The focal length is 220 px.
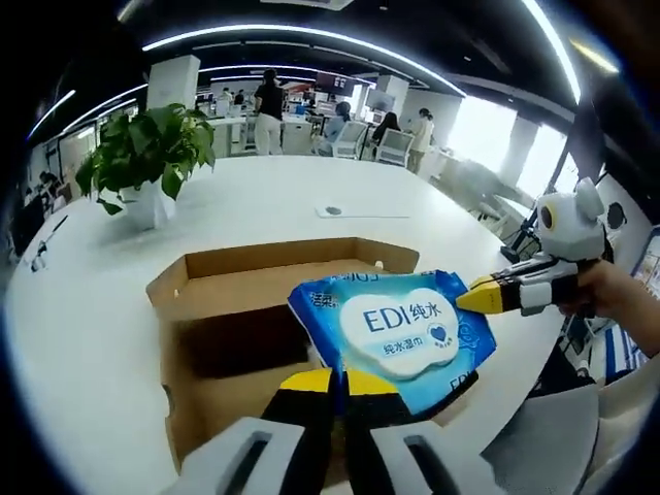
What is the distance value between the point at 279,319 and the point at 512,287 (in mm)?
228

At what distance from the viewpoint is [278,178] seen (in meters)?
0.672

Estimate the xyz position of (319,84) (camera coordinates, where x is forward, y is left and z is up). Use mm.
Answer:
(2149, 289, 2512)

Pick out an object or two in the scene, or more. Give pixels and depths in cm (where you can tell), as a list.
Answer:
- open cardboard shoe box [222,340]: 19.9 cm
- white table [83,309]

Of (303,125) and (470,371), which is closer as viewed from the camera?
(470,371)

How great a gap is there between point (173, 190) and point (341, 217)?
401mm

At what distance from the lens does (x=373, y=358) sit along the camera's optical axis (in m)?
0.125

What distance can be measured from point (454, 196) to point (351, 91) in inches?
104.55

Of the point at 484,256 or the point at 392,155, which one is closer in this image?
the point at 484,256

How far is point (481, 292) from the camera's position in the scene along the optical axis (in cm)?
16.7

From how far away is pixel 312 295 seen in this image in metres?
0.144

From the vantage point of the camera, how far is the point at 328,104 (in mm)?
2509

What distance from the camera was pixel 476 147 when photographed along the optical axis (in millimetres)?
3473

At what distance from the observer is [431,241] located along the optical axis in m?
0.551

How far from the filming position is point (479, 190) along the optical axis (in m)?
2.362

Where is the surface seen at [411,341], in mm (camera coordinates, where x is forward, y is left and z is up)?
(143, -51, -52)

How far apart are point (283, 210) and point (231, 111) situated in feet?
16.488

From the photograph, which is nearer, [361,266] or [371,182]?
[361,266]
